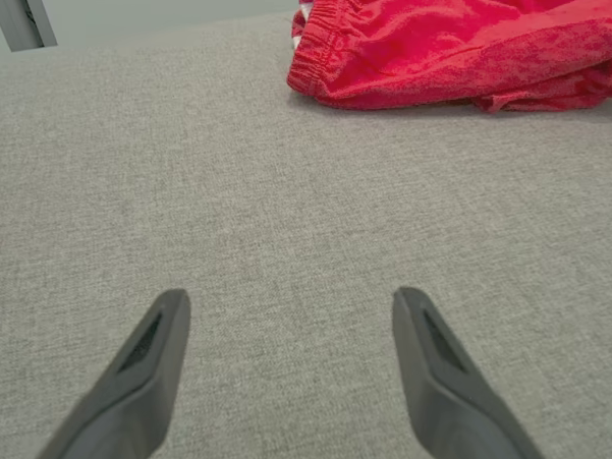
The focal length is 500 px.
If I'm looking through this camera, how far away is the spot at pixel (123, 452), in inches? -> Roughly 3 inches.
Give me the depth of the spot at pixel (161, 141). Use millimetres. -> Looks like 247 millimetres.
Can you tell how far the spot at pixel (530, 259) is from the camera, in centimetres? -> About 19 centimetres.
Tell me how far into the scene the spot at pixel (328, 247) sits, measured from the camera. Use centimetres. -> Somewhere near 19 centimetres.
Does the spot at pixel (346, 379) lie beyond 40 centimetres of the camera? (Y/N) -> N
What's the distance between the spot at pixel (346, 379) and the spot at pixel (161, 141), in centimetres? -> My estimate is 15 centimetres.
